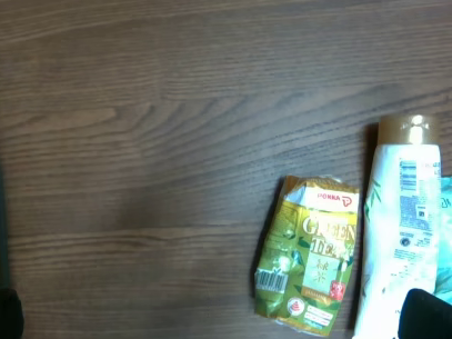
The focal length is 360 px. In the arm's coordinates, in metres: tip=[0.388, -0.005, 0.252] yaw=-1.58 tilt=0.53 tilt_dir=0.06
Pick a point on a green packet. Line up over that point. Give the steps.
Green packet: at (303, 272)
Spot straight below the gripper: (214, 235)
Offset right in the image ≈ 0.078 m
Offset up in the image ≈ -0.027 m
Image right, in the arm's axes = (cos(yaw), sin(yaw)) = (cos(-1.58), sin(-1.58)) = (-0.009, -1.000)
Image up, in the arm's axes = (-sin(yaw), cos(yaw)) = (1.000, -0.009)
Move = offset right * image right + offset up * image up = 0.078 * (-0.009, -1.000) + (-0.027) * (1.000, -0.009) = (-0.028, -0.078) m
Target = tip + move = (0.388, -0.005) + (-0.028, -0.078) = (0.360, -0.083) m
Distance to move = sqrt((-0.028)^2 + (-0.078)^2) = 0.083 m
Lined up to begin with (within 0.02 m)? 0.083 >= 0.02, so no
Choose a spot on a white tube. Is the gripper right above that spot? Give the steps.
White tube: at (401, 208)
Spot straight below the gripper: (214, 235)
Offset right in the image ≈ 0.162 m
Offset up in the image ≈ 0.028 m
Image right, in the arm's axes = (cos(yaw), sin(yaw)) = (cos(-1.58), sin(-1.58)) = (-0.009, -1.000)
Image up, in the arm's axes = (-sin(yaw), cos(yaw)) = (1.000, -0.009)
Move = offset right * image right + offset up * image up = 0.162 * (-0.009, -1.000) + 0.028 * (1.000, -0.009) = (0.027, -0.162) m
Target = tip + move = (0.388, -0.005) + (0.027, -0.162) = (0.415, -0.167) m
Distance to move = sqrt(0.027^2 + (-0.162)^2) = 0.164 m
Lined up (within 0.02 m)? 0.164 >= 0.02, so no
